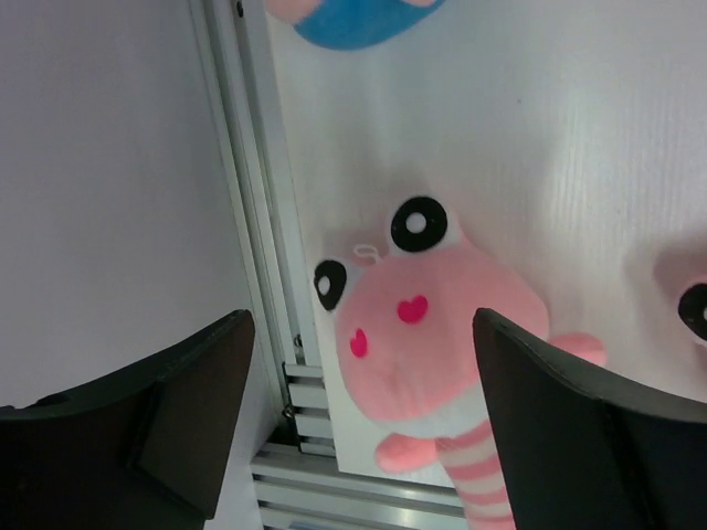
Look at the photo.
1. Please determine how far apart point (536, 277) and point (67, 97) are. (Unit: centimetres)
26.6 centimetres
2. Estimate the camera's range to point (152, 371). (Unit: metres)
0.091 metres
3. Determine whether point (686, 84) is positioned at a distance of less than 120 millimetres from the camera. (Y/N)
N
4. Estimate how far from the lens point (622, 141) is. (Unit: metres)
0.212 metres
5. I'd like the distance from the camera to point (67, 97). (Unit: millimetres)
214 millimetres
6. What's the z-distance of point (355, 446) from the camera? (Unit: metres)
0.330 metres
